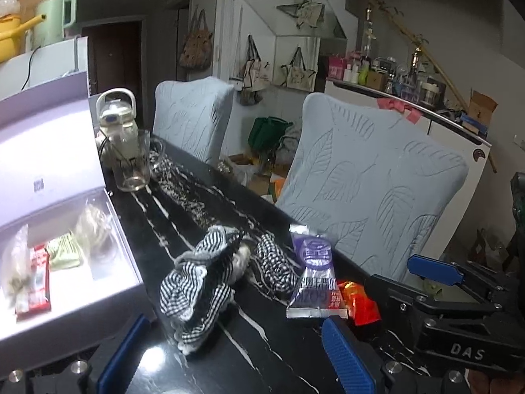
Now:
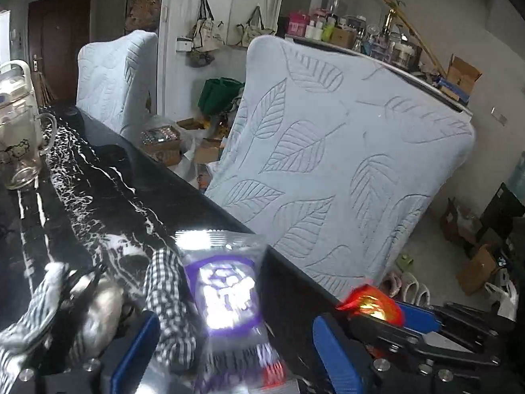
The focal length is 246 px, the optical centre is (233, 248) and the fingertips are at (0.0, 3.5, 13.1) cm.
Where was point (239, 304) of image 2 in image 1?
[323, 256]
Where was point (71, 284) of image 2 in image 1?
[229, 237]
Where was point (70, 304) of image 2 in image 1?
[228, 246]
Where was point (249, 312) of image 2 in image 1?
[327, 260]
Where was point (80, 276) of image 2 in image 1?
[232, 235]
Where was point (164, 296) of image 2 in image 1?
[278, 253]
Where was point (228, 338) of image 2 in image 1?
[315, 271]
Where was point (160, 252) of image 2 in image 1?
[267, 235]
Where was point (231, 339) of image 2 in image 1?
[316, 272]
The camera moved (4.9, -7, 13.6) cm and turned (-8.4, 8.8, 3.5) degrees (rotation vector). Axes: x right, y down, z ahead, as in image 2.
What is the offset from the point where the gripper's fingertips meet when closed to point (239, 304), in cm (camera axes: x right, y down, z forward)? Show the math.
Match in image 1: (323, 256)
Lens distortion: small
Without the rotation = (323, 256) rotated by (8.4, -8.8, -3.5) degrees = (282, 216)
Parallax in y = 216 - 304 = -88 px
Pixels from centre = 216 - 248 = -32 px
Depth = (focal length * move down - pixels from centre * move ahead) / parallax = (246 * (-7) - (-32) * 13.6) / (-88) = (-1722 - (-435.2)) / (-88) = -1286.8 / (-88) = 14.6 cm
Right of the camera = (x - centre x) * depth / focal length = (239 - 233) * 14.6 / 246 = 0.4 cm
Down from the camera = (y - centre y) * depth / focal length = (304 - 248) * 14.6 / 246 = 3.3 cm
Offset = (right, down, depth) - fingertips = (0.4, 3.3, 14.6) - (0.0, 3.5, 13.1) = (0.4, -0.2, 1.5) cm
Between the fingers? maybe
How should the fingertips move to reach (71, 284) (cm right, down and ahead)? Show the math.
Match in image 1: (229, 237)
Lens distortion: too large to triangulate
Estimated depth ≈ 12.3 cm
Right of the camera ≈ -9.7 cm
Down from the camera ≈ 2.2 cm
Offset = (right, down, depth) - fingertips = (-9.7, 2.2, 12.3) - (0.0, 3.5, 13.1) = (-9.7, -1.3, -0.8) cm
Between the fingers? no
